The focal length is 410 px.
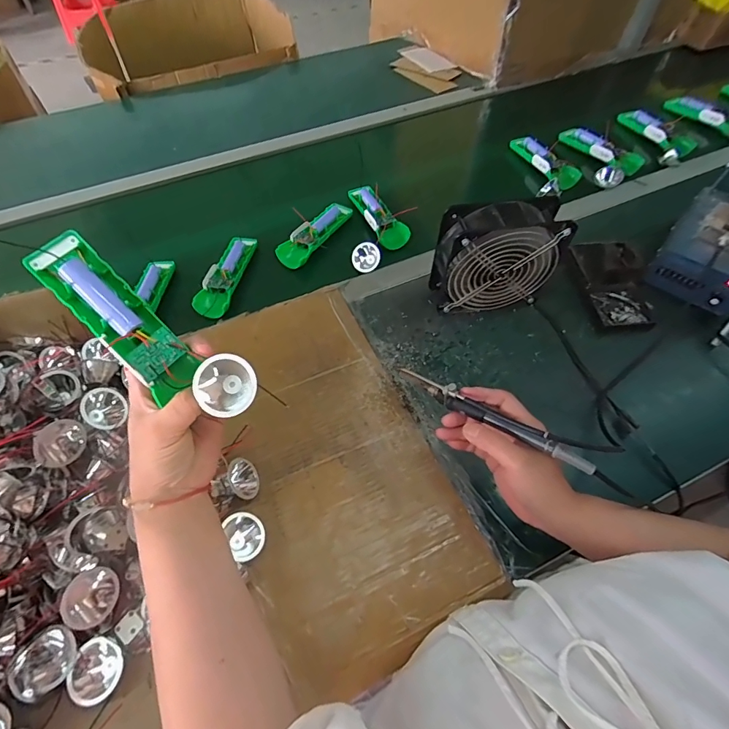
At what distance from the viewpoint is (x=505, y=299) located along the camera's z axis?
572 millimetres

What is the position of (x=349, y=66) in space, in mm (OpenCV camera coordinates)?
(-35, -674, 910)

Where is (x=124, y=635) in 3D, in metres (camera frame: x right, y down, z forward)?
(-0.202, 0.227, 0.342)

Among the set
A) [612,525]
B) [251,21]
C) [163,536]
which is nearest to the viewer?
[163,536]

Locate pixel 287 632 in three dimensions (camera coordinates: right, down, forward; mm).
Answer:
(-69, 237, 367)

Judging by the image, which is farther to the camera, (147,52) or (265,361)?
(147,52)

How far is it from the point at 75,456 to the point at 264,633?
228 mm

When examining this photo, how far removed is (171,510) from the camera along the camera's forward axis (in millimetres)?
291

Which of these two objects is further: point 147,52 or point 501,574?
point 147,52

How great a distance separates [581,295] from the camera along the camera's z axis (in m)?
0.582

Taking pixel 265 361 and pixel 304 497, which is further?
pixel 265 361

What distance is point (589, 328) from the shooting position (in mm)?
564

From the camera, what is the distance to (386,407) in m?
0.504

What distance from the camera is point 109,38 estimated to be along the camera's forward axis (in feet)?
3.471

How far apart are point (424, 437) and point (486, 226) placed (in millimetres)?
252

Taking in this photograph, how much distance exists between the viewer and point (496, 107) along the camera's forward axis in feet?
2.733

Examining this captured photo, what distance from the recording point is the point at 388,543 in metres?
0.422

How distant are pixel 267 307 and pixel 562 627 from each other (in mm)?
469

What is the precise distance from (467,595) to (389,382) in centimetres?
24.1

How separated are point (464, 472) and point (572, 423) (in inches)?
5.88

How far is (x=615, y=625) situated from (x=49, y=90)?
2407mm

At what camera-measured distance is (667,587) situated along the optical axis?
0.880ft

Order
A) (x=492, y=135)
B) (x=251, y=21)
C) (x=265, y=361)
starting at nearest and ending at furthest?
(x=265, y=361), (x=492, y=135), (x=251, y=21)
